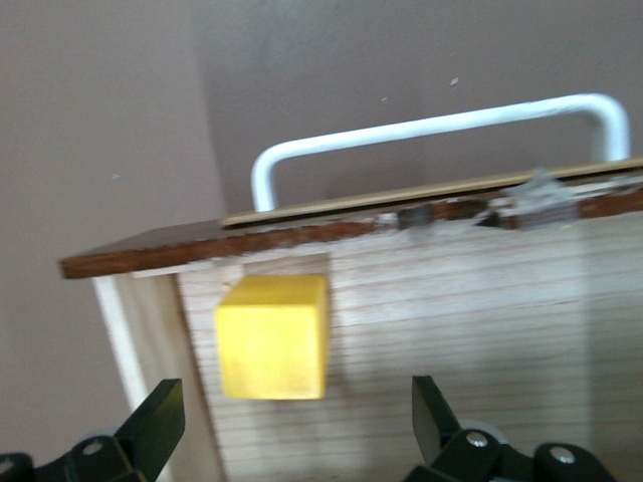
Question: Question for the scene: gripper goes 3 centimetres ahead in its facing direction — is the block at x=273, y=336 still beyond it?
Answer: no

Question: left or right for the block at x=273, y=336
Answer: I'm going with left.

